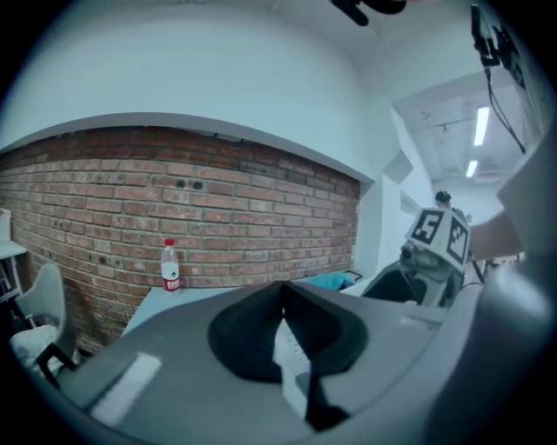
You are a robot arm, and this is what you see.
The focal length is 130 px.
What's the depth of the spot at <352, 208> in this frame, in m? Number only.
0.904

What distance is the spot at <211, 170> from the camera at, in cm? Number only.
50.0

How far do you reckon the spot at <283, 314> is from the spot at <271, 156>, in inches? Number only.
25.5

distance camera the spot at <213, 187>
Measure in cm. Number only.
50.7

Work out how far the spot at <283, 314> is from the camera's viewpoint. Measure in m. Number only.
0.097

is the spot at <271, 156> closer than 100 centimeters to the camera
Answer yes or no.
yes

